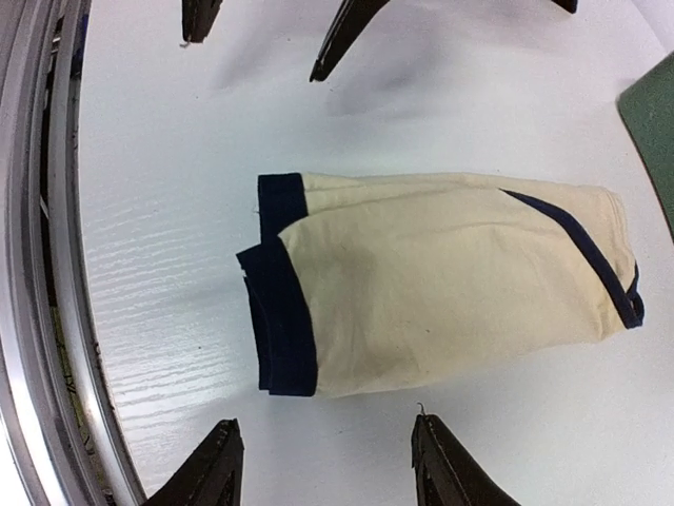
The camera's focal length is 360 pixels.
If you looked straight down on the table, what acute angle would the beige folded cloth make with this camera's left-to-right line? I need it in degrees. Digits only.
5

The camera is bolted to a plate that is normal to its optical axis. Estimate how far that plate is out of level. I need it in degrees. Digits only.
18

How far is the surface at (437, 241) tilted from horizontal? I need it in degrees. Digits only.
4

